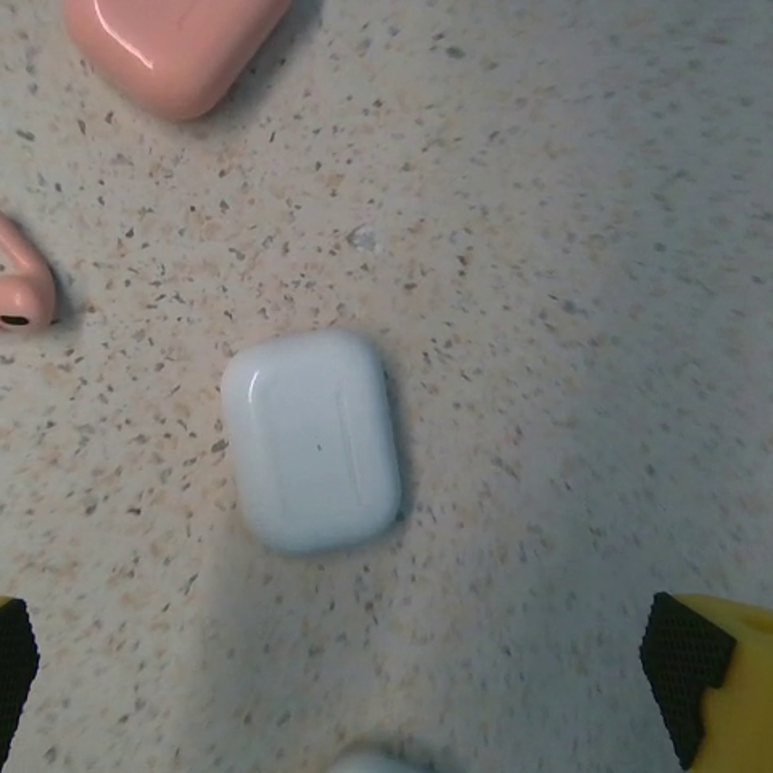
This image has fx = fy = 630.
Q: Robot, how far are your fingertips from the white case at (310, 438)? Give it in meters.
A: roughly 0.077 m
